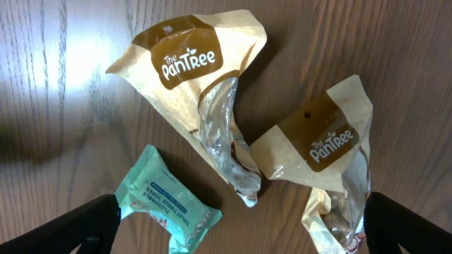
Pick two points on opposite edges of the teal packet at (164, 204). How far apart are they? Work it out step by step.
Real size: about 11.3 cm
Edges: (127, 174), (203, 237)
Apparent size = sqrt((203 - 127)^2 + (237 - 174)^2) = 99 px
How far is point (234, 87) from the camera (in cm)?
19.2
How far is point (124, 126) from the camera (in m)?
0.254
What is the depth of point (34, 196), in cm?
26.8
